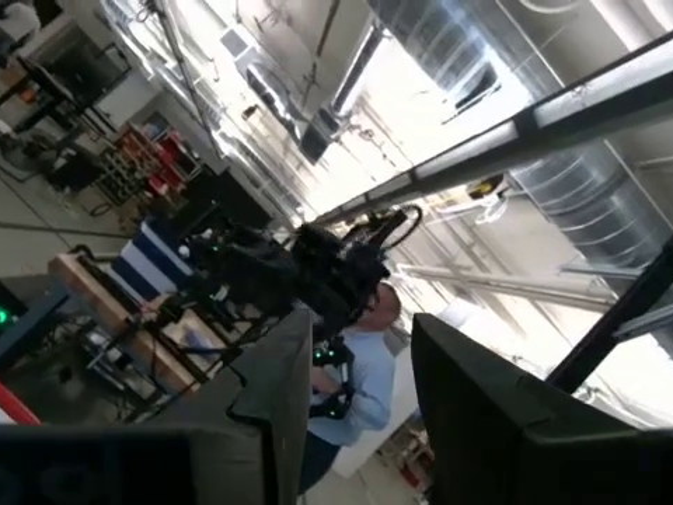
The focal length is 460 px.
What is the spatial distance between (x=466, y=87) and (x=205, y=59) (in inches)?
126.45

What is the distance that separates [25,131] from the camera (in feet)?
14.11

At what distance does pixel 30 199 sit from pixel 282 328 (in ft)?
15.13

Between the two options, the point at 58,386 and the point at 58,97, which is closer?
the point at 58,386

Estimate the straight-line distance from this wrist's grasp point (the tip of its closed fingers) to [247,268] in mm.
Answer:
378

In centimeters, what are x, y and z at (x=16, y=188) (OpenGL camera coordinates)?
(-274.9, 54.7, -381.0)

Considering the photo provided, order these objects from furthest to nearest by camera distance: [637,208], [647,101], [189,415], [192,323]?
[637,208] > [192,323] > [647,101] > [189,415]

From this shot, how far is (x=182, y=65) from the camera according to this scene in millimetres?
4552

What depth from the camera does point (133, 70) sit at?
179.89 inches

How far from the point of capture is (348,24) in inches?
123.99

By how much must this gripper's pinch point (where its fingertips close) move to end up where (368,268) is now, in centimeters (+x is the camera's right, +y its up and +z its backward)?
(2.9, 0.1, -42.9)

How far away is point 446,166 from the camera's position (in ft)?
8.55

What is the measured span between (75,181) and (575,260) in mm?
4611

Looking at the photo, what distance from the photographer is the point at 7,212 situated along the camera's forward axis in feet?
11.17

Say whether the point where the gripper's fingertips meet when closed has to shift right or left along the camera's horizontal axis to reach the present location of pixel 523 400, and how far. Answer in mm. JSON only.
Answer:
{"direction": "right", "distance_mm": 19}

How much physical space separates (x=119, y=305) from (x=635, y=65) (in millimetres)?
1879

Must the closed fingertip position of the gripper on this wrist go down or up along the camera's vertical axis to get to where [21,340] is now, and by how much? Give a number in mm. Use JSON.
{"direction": "down", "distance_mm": 309}

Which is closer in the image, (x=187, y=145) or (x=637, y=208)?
(x=637, y=208)

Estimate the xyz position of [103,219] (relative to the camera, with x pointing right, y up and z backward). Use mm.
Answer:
(-2451, 345, -4702)

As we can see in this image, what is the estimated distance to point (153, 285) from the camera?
1946 millimetres

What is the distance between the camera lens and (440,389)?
85 mm

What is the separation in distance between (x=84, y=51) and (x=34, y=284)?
3.54m

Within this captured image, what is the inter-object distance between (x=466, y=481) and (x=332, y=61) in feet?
12.79

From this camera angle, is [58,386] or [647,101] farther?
[58,386]

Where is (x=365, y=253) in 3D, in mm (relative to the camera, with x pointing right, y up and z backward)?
(34, -1, -548)

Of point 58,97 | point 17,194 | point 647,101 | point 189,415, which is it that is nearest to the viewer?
point 189,415

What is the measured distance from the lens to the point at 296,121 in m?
4.54
